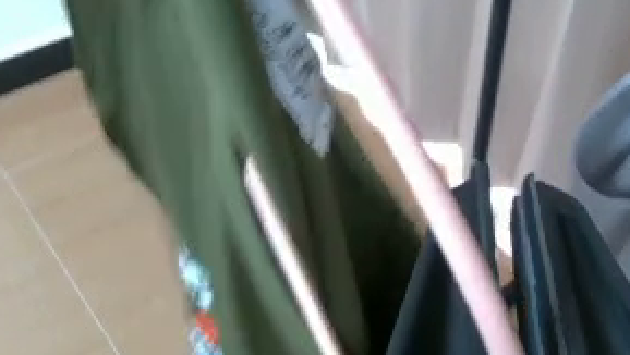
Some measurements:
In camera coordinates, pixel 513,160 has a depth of 131.2 cm.
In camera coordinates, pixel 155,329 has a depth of 137.5 cm.
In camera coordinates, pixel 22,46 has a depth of 198.7 cm.
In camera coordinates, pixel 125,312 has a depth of 141.3 cm.
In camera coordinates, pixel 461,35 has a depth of 124.4 cm.
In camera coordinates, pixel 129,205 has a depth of 159.2 cm.
